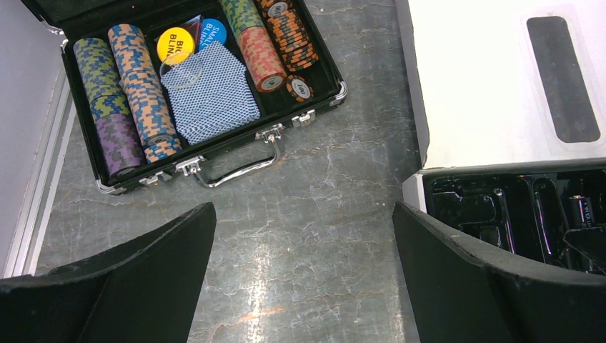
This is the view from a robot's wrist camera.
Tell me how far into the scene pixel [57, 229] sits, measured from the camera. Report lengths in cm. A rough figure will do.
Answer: The depth is 36 cm.
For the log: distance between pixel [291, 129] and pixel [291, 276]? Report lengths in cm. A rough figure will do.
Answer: Close to 17 cm.
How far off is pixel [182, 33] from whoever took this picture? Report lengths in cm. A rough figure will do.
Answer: It's about 39 cm away.
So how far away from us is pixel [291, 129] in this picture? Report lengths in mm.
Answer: It's 383 mm away.
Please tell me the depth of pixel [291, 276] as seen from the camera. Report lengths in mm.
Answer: It's roughly 346 mm from the lens.
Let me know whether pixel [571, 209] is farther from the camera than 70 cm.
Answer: no
